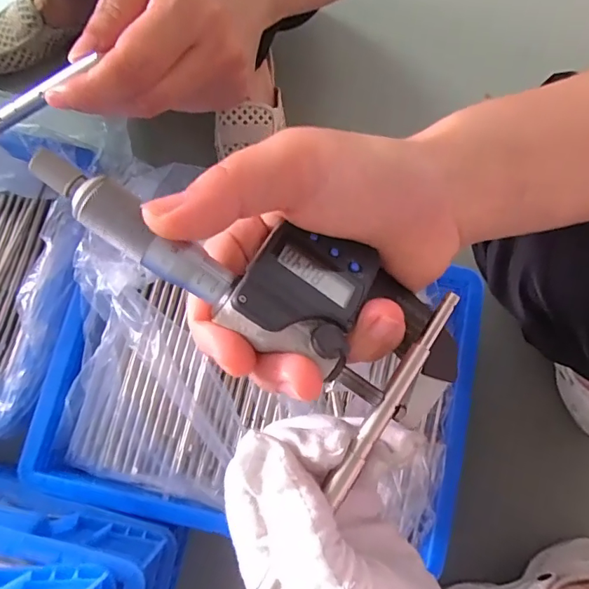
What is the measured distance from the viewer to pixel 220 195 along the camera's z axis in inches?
5.61

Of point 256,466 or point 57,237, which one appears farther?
point 57,237

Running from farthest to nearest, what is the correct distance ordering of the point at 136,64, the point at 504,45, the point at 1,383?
the point at 504,45 > the point at 1,383 > the point at 136,64

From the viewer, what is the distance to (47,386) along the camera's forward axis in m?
0.465

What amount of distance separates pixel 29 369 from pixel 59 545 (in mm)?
179

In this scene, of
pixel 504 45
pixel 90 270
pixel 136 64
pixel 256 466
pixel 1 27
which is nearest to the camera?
pixel 256 466

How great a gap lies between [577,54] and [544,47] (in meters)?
0.052

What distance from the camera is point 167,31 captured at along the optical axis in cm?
18.4

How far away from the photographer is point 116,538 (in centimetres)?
42.0

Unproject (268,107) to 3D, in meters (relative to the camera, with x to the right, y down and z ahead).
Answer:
(-0.033, -0.236, 0.595)

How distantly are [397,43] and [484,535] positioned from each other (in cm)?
70.1

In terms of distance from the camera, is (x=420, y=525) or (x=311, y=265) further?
(x=420, y=525)

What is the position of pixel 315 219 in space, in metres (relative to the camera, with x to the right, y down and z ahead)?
(0.007, -0.025, 0.161)

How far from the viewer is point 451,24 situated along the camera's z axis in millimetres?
697

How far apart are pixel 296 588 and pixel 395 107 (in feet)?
2.459

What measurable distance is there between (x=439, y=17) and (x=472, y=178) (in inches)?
25.50

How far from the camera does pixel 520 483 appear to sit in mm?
650

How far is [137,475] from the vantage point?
1.493 ft

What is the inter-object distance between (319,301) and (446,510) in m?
0.365

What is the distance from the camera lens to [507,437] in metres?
0.674

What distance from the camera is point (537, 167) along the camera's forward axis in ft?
0.588

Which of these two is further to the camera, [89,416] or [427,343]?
[89,416]

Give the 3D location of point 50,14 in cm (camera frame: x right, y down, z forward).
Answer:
(-30.3, -34.7, 58.5)
